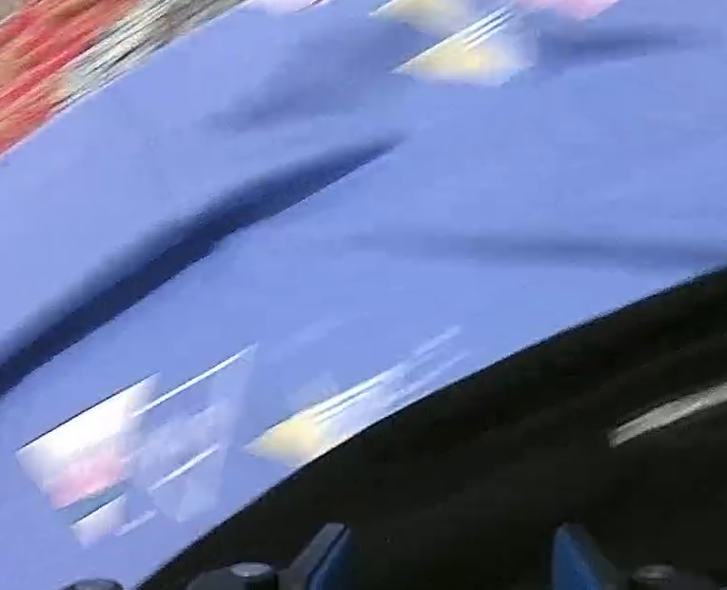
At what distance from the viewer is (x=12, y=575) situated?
287 millimetres

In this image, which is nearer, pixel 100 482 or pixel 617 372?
pixel 617 372

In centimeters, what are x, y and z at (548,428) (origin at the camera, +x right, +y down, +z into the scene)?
(5.2, 3.7, 19.3)

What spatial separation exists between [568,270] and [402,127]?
181mm

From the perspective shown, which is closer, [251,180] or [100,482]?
[100,482]

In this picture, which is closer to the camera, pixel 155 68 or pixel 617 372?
pixel 617 372

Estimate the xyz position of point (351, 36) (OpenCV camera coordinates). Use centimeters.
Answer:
(-1.1, -17.7, 46.2)

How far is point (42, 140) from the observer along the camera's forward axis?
479 mm

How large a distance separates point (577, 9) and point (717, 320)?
30.3cm

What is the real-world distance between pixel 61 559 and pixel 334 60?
0.345 meters

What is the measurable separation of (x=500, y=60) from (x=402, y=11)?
0.080 m

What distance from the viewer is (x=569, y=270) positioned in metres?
0.285

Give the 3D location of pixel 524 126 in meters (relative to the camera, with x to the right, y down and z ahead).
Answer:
(0.086, -0.094, 0.374)

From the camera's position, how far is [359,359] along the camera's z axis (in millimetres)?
298

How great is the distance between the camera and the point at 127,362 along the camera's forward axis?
0.369 m

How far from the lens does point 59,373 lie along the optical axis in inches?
15.37

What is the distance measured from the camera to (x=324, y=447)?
26.7 centimetres

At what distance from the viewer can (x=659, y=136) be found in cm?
32.1

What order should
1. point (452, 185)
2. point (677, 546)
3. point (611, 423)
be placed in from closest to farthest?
point (677, 546)
point (611, 423)
point (452, 185)

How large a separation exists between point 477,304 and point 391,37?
25.0 centimetres

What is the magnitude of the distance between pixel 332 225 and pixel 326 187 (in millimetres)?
41

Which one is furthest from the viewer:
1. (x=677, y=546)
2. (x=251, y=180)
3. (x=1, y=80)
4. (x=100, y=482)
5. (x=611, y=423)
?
(x=1, y=80)

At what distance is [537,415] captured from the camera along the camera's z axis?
0.195m
